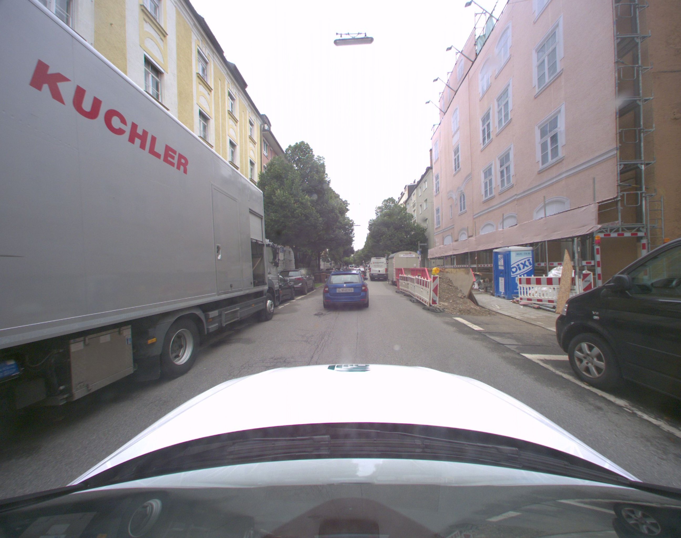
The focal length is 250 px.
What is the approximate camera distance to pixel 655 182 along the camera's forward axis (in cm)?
834

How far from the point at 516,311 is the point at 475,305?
4.29 ft

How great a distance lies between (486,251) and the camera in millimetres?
17388

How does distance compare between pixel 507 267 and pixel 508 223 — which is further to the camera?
pixel 508 223

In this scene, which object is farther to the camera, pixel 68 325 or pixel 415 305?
pixel 415 305

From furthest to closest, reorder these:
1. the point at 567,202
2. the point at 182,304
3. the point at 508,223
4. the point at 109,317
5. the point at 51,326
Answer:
1. the point at 508,223
2. the point at 567,202
3. the point at 182,304
4. the point at 109,317
5. the point at 51,326

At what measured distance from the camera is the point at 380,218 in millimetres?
34617

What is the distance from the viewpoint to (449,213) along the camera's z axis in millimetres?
23396

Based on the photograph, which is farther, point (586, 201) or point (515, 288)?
point (515, 288)

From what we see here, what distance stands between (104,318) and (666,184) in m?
14.5

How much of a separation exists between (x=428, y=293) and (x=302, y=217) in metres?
11.5

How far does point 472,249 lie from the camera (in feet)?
55.9

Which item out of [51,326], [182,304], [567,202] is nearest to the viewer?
[51,326]

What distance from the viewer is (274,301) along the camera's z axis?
8661mm

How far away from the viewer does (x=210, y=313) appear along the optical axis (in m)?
4.53

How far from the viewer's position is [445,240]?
2448 centimetres

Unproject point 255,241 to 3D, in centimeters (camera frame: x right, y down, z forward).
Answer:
(-239, -69, 676)

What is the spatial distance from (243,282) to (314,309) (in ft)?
13.4

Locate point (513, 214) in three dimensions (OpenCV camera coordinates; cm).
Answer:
(900, -280, 1363)

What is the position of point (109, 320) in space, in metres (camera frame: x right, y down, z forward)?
(-2.47, 0.55, 2.67)

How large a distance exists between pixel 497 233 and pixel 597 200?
5.18 m

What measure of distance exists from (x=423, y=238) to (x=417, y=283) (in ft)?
88.7

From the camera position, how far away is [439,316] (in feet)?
27.8
